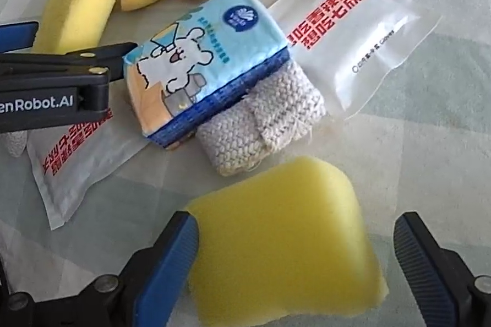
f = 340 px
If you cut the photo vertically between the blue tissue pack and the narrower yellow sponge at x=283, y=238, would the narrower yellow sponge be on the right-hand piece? Yes
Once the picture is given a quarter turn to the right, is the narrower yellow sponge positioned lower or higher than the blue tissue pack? Lower
